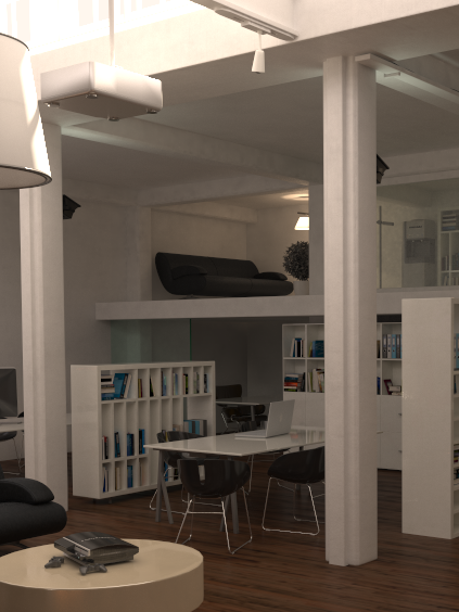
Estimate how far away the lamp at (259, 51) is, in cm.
849.6
